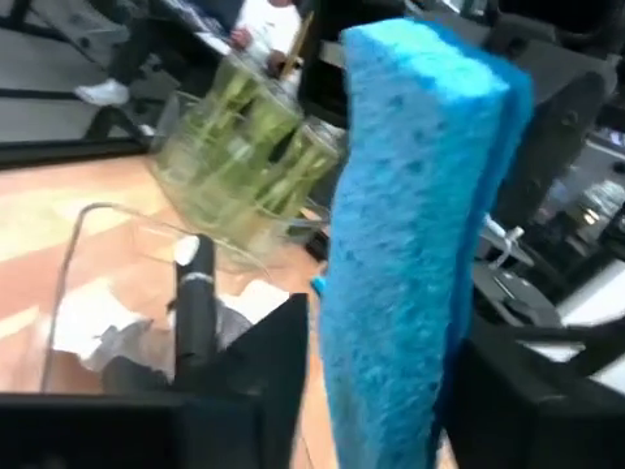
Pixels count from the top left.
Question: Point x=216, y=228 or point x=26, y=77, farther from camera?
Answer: Point x=26, y=77.

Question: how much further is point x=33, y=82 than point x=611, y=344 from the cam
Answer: 56.9 inches.

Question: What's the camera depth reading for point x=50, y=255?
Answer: 14.9 inches.

